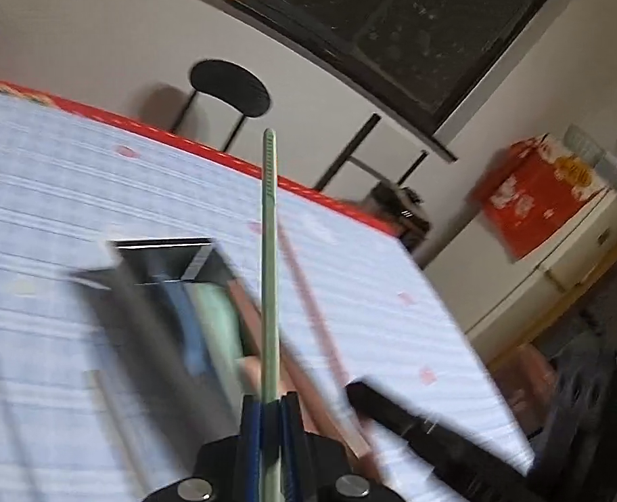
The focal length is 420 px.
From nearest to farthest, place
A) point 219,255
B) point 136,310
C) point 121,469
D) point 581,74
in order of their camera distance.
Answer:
point 121,469 < point 136,310 < point 219,255 < point 581,74

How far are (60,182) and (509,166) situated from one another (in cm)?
204.4

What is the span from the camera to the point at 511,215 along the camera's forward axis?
183.8cm

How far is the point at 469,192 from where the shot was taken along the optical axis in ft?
6.900

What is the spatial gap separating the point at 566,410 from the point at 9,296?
13.44 inches

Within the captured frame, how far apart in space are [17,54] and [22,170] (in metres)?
0.935

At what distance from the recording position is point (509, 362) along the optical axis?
1086 millimetres

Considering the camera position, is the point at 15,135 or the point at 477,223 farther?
the point at 477,223

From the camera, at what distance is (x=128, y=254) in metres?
0.272

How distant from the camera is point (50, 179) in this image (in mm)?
326

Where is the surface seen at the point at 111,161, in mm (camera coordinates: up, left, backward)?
(103, 210, -412)

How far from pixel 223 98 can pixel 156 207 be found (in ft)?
2.621

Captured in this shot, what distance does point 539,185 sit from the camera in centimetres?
175.8

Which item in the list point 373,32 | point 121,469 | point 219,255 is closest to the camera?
point 121,469

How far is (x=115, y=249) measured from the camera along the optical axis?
260mm

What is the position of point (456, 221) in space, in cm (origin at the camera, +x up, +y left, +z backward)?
(17.9, -82.2, -220.7)

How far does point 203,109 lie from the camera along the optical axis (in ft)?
4.123

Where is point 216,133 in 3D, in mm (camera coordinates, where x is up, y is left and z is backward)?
(399, 299, -1331)

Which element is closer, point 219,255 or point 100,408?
point 100,408

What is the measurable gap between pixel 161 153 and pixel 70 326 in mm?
314

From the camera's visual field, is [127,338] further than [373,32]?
No

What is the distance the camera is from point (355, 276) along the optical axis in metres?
0.577

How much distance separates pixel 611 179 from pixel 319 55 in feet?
4.559
